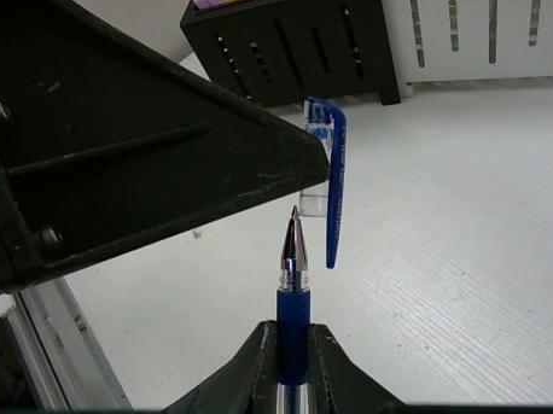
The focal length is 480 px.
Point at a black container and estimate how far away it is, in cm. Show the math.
Location: (286, 45)
Opposite edges: (191, 43), (388, 41)
Size in the image = √((388 - 191)² + (43 - 41)²) = 197 px
Physical size ≈ 18.6 cm
Depth = focal length × physical size / size in the image = 480 × 18.6 / 197 = 45.3 cm
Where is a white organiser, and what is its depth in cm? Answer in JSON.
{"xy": [455, 28], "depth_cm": 39.9}
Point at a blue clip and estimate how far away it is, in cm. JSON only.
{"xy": [321, 112], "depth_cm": 13.7}
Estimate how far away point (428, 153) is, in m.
0.435
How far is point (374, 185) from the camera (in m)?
0.436
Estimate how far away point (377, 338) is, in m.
0.360
